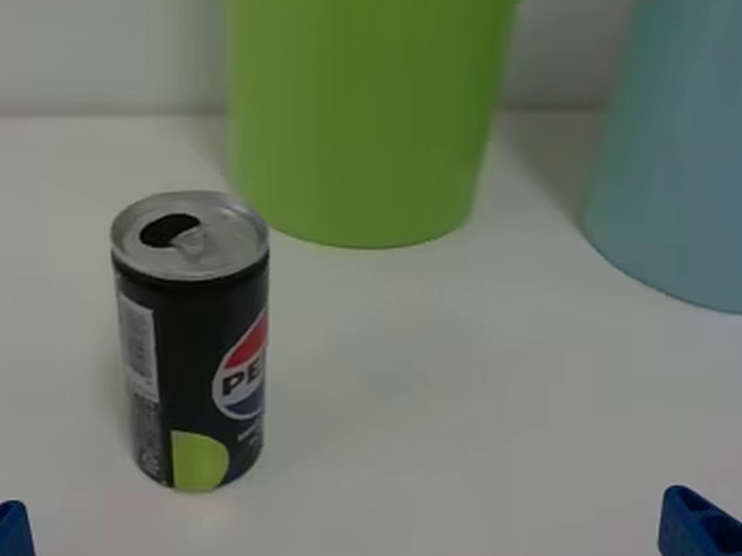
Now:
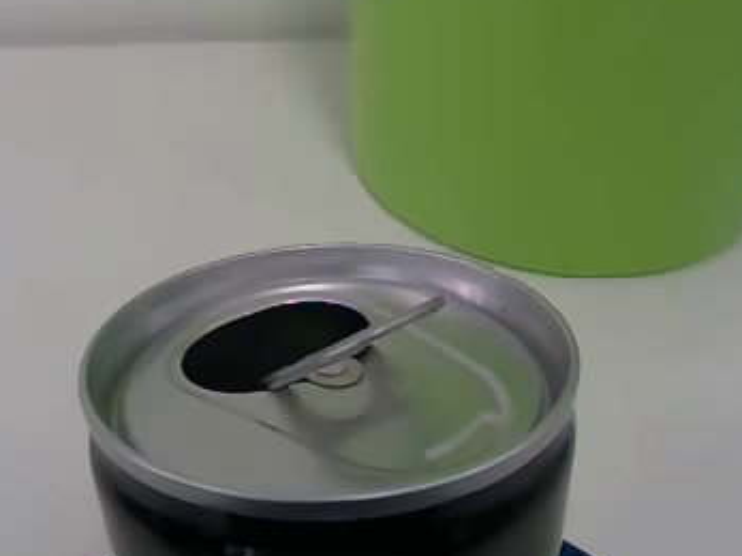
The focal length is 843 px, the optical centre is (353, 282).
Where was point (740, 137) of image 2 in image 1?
[442, 166]
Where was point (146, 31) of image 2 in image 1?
[89, 106]
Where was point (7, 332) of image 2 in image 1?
[31, 279]
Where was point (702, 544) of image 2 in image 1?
[411, 359]
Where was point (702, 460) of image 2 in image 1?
[418, 327]
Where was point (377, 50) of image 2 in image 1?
[245, 119]
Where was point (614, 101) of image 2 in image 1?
[370, 146]
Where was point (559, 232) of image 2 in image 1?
[350, 219]
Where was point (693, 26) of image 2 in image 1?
[405, 107]
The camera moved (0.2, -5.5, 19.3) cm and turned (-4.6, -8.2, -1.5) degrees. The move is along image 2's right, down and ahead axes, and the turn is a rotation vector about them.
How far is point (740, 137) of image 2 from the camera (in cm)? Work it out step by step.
Same point in image 1: (442, 166)
Lens distortion: small
With the camera's turn undone = (442, 166) rotated by (4.6, 8.2, 1.5) degrees = (573, 96)
Shift in x = 573 - 740 = -167 px
Pixels from centre = 573 - 353 = 220 px
Depth = (focal length * move right - pixels from centre * move ahead) / shift = (843 * 0.2 - 220 * 19.3) / (-167) = (168.6 - 4246) / (-167) = -4077.4 / (-167) = 24.4 cm
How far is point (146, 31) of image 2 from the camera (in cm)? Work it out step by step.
Same point in image 1: (89, 106)
Lens distortion: small
With the camera's turn undone = (89, 106) rotated by (4.6, 8.2, 1.5) degrees = (218, 36)
Shift in x = 218 - 146 = 72 px
Pixels from centre = 218 - 353 = -135 px
Depth = (focal length * move right - pixels from centre * move ahead) / shift = (843 * 0.2 - (-135) * 19.3) / 72 = (168.6 - (-2605.5)) / 72 = 2774.1 / 72 = 38.5 cm
